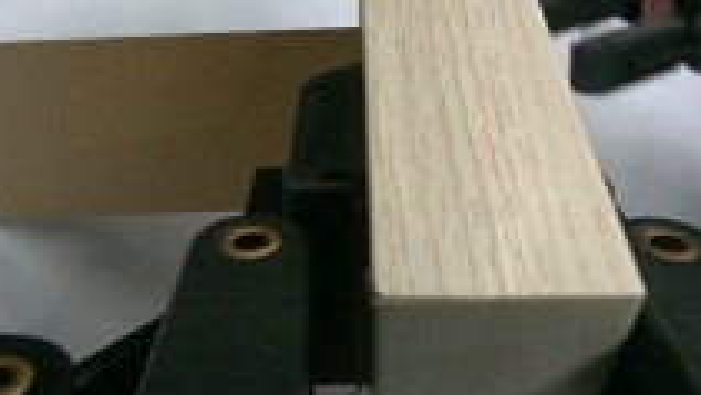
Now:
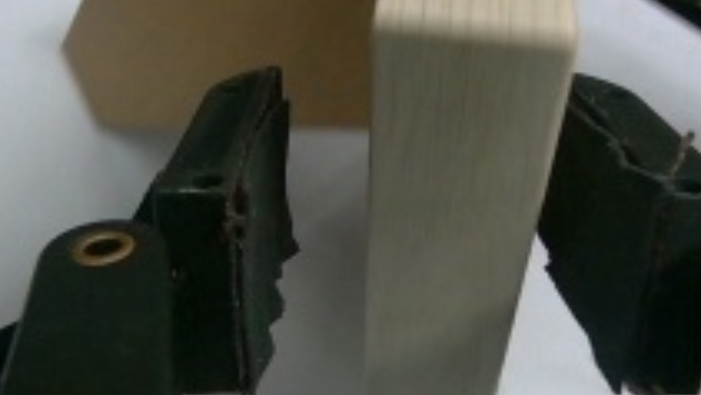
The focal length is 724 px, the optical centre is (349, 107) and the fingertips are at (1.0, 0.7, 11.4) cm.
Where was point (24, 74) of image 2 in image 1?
out of view
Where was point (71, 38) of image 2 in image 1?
out of view
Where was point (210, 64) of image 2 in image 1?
[99, 140]
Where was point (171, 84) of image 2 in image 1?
[55, 169]
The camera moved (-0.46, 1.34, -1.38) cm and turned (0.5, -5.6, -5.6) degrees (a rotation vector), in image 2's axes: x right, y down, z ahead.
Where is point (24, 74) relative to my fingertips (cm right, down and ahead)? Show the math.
In image 1: out of view, so can't triangulate
Depth ≈ 29.4 cm
Right of the camera = (x − centre x) × depth ÷ focal length = (24 − 349) × 29.4 ÷ 724 = -13.2 cm
Down from the camera = (y − centre y) × depth ÷ focal length = (74 − 107) × 29.4 ÷ 724 = -1.3 cm
Offset = (right, down, depth) − fingertips = (-13.2, -1.3, 29.4) − (1.0, 0.7, 11.4) = (-14.2, -2.0, 18.0) cm
Is that point where the fingertips would close? no
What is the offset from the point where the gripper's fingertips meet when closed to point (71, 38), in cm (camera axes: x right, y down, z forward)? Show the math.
In image 1: out of view, so can't triangulate
Depth ≈ 30.5 cm
Right of the camera = (x − centre x) × depth ÷ focal length = (71 − 349) × 30.5 ÷ 724 = -11.7 cm
Down from the camera = (y − centre y) × depth ÷ focal length = (38 − 107) × 30.5 ÷ 724 = -2.9 cm
Offset = (right, down, depth) − fingertips = (-11.7, -2.9, 30.5) − (1.0, 0.7, 11.4) = (-12.7, -3.6, 19.1) cm
Is that point where the fingertips would close? no
